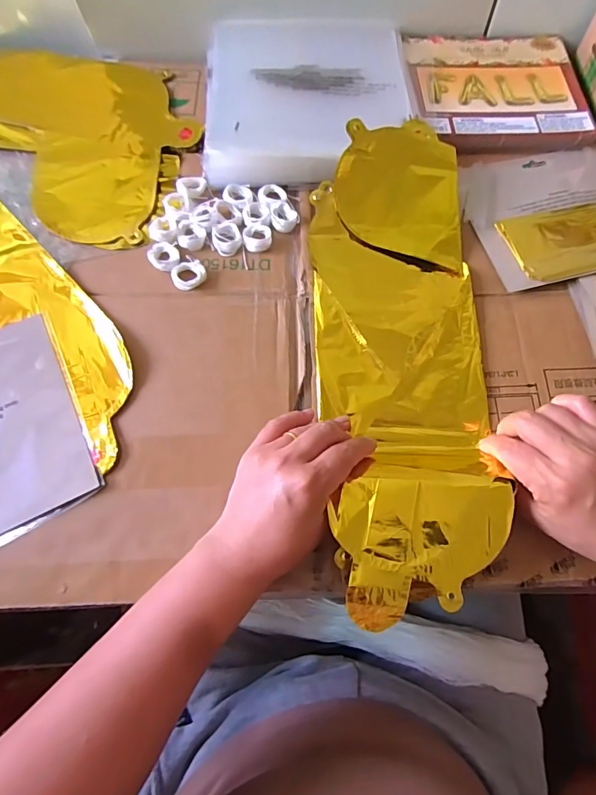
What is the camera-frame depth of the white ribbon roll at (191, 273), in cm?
40.0
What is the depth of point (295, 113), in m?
0.454
